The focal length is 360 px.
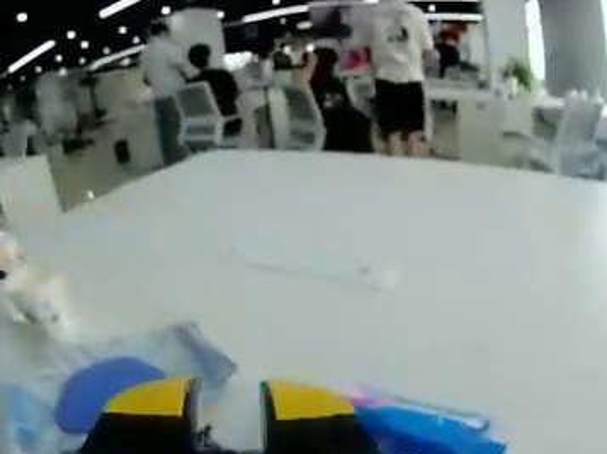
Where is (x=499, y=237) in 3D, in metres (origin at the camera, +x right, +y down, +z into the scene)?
(0.309, 0.016, 0.507)

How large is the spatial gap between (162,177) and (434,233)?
2.428 ft

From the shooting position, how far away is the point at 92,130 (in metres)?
4.497

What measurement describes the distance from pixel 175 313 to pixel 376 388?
0.239m

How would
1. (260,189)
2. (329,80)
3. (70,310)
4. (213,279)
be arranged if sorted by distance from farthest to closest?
(329,80), (260,189), (213,279), (70,310)

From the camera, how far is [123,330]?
0.356 meters

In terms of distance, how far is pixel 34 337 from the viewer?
1.080 feet

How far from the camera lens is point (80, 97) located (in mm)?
4287

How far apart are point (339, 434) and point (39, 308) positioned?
361mm

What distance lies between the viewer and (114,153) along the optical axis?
4667mm

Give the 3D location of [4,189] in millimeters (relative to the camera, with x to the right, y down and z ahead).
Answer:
(-1643, -212, 1495)

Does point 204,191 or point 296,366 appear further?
point 204,191

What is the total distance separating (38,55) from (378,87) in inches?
187.63

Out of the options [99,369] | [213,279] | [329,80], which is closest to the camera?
[99,369]

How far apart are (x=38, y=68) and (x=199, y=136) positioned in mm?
3425

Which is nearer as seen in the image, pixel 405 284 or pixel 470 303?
pixel 470 303

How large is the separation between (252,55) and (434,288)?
11.578ft

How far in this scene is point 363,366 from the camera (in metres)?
0.309

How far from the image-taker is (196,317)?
382 millimetres

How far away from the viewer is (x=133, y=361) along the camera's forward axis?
0.978 ft

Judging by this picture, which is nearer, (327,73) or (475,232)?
(475,232)

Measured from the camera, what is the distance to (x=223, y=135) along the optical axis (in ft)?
9.308

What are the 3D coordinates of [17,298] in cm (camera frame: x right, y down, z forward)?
(-29.3, 7.9, 28.5)
